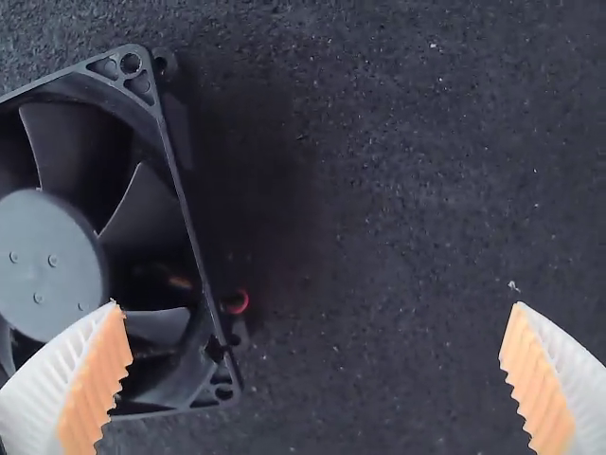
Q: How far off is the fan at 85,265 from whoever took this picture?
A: 11.6 centimeters
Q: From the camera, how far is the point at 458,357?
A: 16.7 centimeters
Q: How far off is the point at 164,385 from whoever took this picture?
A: 12.9 centimeters
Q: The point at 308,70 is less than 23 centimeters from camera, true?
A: yes
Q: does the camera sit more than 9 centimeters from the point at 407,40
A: yes
